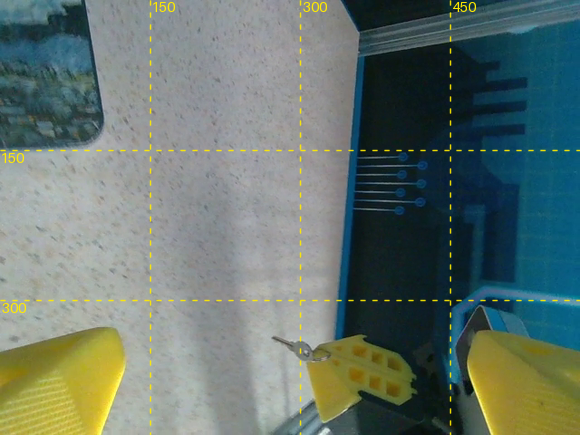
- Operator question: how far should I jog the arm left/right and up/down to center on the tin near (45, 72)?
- 4.2 in to the left and 2.4 in up.
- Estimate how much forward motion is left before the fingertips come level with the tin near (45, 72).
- 3.6 in.
